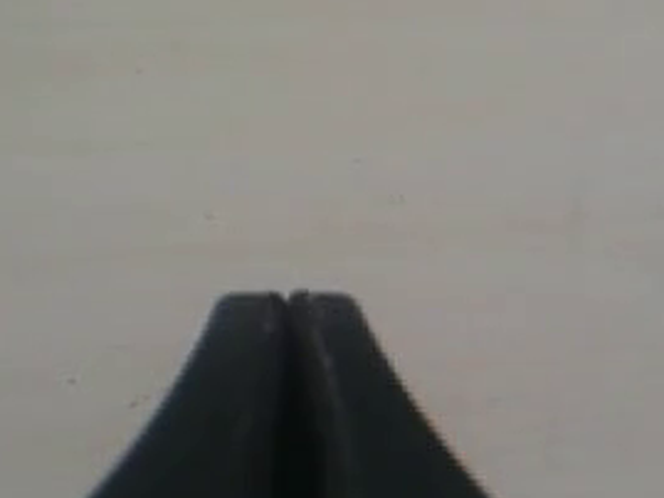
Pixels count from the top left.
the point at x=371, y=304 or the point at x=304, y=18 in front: The point at x=371, y=304
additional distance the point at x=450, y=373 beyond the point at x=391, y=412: 29.9 cm
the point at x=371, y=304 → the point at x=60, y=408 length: 10.8 cm
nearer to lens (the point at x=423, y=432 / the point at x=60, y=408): The point at x=423, y=432
